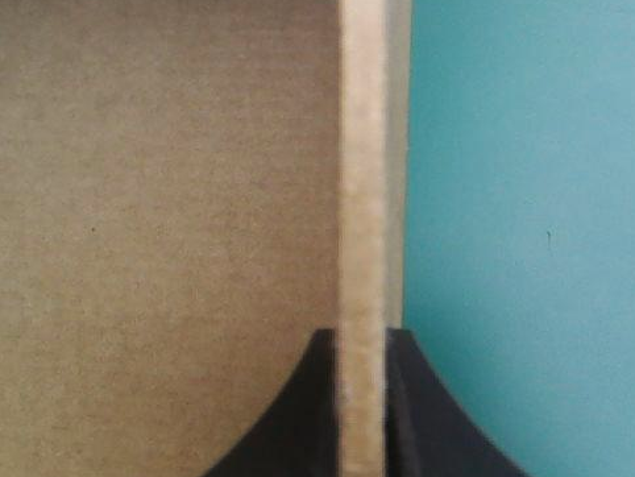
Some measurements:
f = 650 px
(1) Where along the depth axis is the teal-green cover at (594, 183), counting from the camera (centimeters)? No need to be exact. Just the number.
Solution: 39
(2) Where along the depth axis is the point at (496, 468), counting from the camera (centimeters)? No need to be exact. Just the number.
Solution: 8
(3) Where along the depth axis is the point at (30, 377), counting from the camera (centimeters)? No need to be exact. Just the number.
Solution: 20
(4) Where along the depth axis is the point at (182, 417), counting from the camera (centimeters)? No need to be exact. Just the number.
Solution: 19
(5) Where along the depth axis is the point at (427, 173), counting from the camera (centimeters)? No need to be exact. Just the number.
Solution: 42
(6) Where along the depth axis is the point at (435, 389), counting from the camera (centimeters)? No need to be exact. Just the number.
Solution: 10
